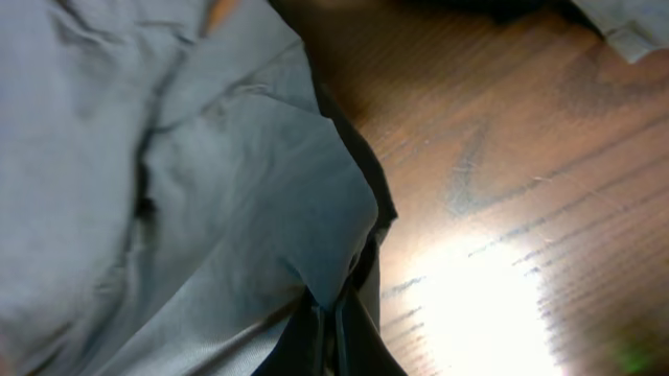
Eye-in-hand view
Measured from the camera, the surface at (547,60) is 20.1 centimeters away.
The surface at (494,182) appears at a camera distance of 22.0 centimeters.
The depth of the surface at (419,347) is 25.3 centimeters.
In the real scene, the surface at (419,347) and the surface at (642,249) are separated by 15.4 centimeters, point to point.
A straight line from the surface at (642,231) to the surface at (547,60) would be 11.6 centimeters long.
